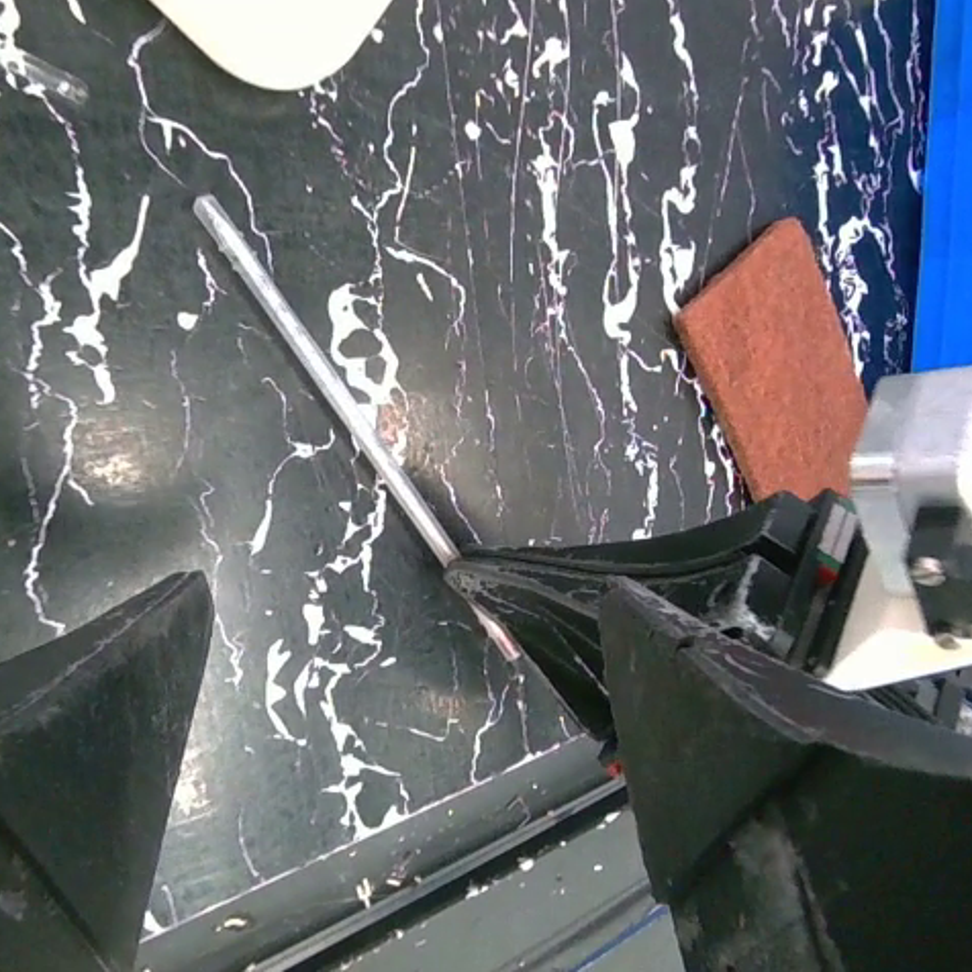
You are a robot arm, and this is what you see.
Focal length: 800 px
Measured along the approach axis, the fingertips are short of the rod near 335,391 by 12 cm.
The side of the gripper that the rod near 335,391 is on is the left.
